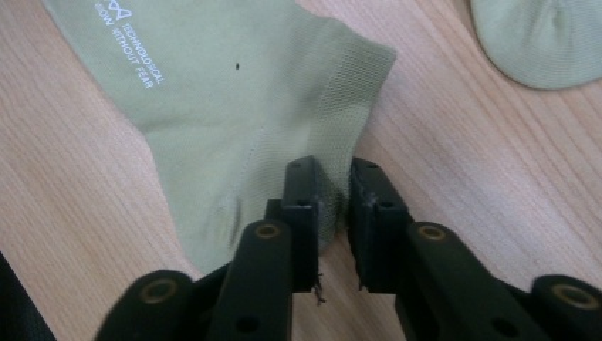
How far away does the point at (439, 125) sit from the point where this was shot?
About 114 mm.
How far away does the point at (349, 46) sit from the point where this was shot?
About 99 mm.
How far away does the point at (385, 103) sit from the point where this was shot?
About 115 mm.
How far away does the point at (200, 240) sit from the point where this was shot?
About 112 mm.
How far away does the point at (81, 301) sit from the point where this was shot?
About 113 mm.
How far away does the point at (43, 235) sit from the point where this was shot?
About 115 mm.
